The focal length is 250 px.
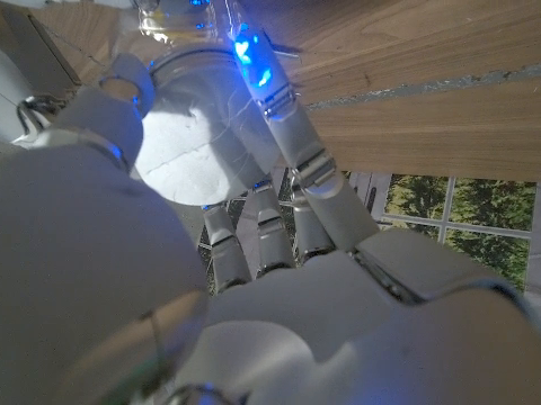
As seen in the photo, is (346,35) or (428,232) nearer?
(346,35)

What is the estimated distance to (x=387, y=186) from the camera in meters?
0.58

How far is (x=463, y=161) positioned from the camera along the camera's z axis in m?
0.43

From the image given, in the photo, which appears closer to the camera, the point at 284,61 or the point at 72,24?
the point at 284,61

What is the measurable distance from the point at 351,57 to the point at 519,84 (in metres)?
0.17

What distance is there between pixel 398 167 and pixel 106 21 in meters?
0.58

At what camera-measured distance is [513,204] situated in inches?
16.87

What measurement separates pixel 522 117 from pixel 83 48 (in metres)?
0.75

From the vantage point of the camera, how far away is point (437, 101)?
33.0 cm

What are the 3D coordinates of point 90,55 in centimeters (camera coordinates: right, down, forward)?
(-38.5, -28.9, 54.1)

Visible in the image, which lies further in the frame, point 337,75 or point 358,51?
point 337,75

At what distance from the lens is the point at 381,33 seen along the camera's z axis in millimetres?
268

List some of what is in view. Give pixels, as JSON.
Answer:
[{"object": "lid", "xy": [188, 140]}]

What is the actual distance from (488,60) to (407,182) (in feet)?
1.05

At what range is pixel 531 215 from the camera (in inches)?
16.15

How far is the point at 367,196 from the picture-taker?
1.975 feet

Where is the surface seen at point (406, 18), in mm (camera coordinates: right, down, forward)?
(129, -161, 246)

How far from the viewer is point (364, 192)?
610mm
